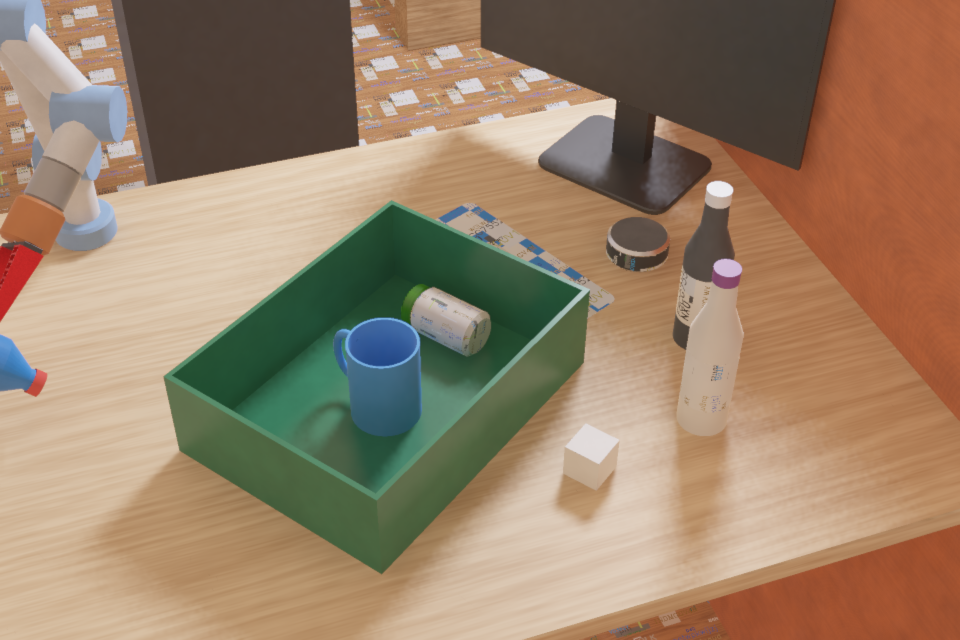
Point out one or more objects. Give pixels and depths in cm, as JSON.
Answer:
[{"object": "monitor", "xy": [672, 76], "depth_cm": 178.2}, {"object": "cube", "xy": [590, 456], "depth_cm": 143.6}]

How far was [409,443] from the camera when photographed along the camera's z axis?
1.505 meters

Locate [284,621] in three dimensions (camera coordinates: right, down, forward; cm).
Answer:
(-20.0, 30.8, 132.4)

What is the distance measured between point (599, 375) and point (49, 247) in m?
0.666

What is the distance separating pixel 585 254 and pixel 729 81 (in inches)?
11.79

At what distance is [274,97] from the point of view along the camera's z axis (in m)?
2.589

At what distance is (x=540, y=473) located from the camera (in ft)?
4.843

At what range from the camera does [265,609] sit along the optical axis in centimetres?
133.5

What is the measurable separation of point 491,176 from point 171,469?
68.3 cm

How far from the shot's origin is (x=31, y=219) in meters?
1.452

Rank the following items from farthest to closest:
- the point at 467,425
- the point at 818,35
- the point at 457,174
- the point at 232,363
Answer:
1. the point at 457,174
2. the point at 818,35
3. the point at 232,363
4. the point at 467,425

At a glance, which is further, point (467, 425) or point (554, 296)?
point (554, 296)

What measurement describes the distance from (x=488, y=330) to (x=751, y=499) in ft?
1.261

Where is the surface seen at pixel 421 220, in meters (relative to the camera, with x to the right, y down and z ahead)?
(-0.074, -0.126, 1.638)

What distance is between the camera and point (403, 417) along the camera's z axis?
4.925 feet

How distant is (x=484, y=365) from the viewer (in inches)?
63.12

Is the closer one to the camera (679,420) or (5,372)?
(5,372)

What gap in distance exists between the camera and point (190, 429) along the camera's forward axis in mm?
1450
